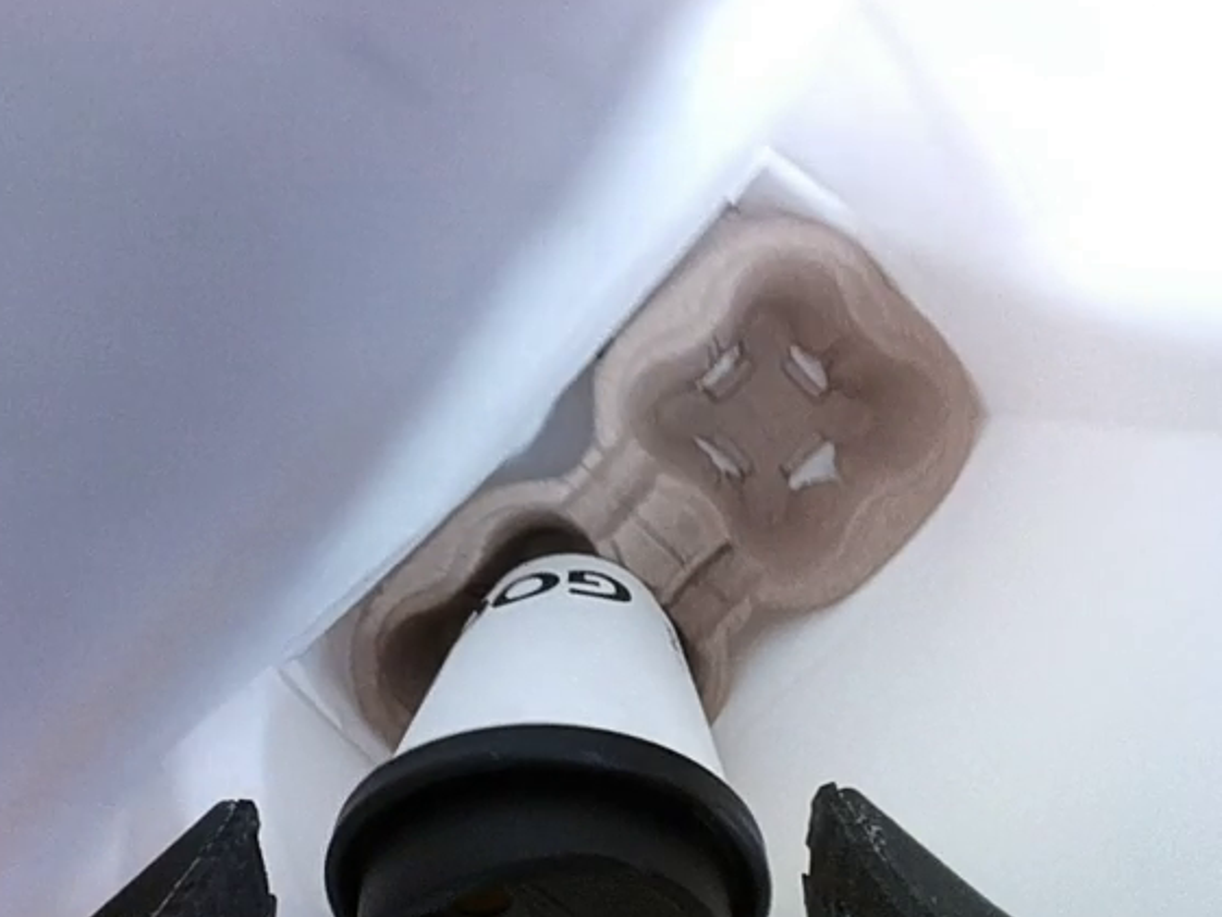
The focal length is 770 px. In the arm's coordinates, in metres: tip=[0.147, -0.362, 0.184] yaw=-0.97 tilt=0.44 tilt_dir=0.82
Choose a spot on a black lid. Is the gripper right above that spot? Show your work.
Black lid: pixel (547, 863)
Going straight down, the gripper lands at: (537, 838)
Error right in the picture ≈ 0.002 m
Error up in the picture ≈ -0.004 m
Picture right, in the arm's axes = (cos(yaw), sin(yaw)) = (cos(-0.97), sin(-0.97)) = (0.565, -0.825)
Picture up, in the arm's axes = (-sin(yaw), cos(yaw)) = (0.825, 0.565)
Move = error right × picture right + error up × picture up = 0.002 × (0.565, -0.825) + (-0.004) × (0.825, 0.565) = (-0.002, -0.004) m
Goal = tip + move = (0.147, -0.362) + (-0.002, -0.004) = (0.145, -0.366) m
Length of the move = √((-0.002)² + (-0.004)²) = 0.004 m
Lined up (within 0.02 m)? 0.004 < 0.02, so yes
